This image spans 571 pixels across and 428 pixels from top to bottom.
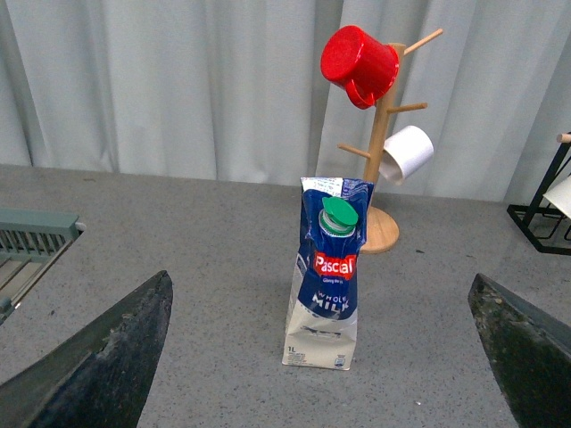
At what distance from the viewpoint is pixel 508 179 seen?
2.280 feet

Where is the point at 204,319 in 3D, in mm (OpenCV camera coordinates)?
(-97, 121, 431)

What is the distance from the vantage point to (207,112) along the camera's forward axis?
0.65 meters

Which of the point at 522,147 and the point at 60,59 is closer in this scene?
the point at 60,59

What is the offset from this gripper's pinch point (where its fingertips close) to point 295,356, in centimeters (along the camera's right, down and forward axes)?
(0.2, 12.3, 27.4)

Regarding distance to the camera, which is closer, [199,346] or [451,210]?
[199,346]

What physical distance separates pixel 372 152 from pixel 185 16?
369 millimetres

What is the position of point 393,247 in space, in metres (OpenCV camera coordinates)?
(0.174, 0.045, 0.575)

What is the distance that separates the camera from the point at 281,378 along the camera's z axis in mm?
374

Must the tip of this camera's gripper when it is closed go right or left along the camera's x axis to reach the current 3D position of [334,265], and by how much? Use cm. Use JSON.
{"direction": "right", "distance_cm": 3.1}

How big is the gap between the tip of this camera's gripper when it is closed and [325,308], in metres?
0.21

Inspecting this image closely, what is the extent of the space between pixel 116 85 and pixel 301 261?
0.51 metres

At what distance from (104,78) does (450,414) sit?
2.364 ft

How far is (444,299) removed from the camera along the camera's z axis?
487 millimetres

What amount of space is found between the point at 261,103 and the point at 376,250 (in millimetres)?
325

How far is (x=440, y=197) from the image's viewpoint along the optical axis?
725mm

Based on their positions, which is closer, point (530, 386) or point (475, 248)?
point (530, 386)

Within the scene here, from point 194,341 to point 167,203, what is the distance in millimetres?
311

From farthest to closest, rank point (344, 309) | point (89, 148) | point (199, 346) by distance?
point (89, 148), point (199, 346), point (344, 309)

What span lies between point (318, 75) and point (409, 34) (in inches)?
6.22

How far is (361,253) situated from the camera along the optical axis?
0.56 m

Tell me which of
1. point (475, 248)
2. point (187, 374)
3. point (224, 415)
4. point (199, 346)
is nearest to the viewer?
point (224, 415)

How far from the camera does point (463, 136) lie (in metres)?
0.65

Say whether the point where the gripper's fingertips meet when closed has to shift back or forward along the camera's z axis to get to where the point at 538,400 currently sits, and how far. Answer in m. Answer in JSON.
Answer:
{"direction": "back", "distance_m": 0.025}

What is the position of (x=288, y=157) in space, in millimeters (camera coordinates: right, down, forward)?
(7, -120, 688)

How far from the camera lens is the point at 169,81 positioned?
2.045ft

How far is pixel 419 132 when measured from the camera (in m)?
0.53
